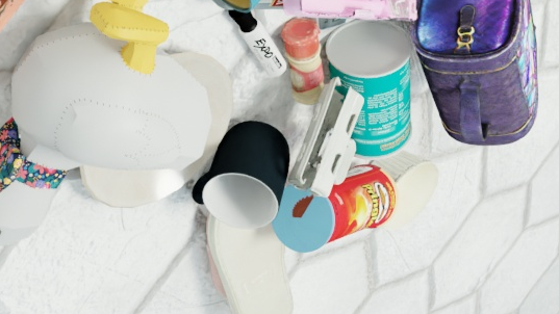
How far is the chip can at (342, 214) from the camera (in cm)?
120.5
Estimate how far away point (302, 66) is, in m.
1.07
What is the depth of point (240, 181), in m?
1.03
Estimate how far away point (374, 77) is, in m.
1.10
